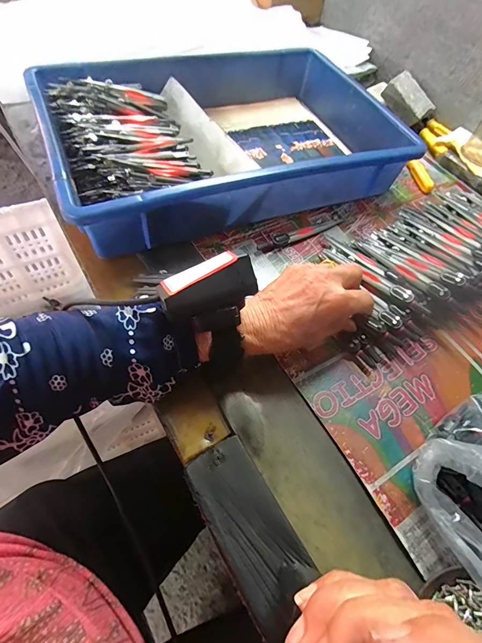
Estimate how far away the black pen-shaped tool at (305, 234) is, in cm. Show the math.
Edges: (257, 249), (343, 219)
Physical size parallel to the image plane ≈ 11.1 cm
Apparent size = √((343 − 257)² + (249 − 219)²) = 91 px
Focal length ≈ 330 px
Depth = focal length × physical size / apparent size = 330 × 11.1 / 91 = 40.3 cm
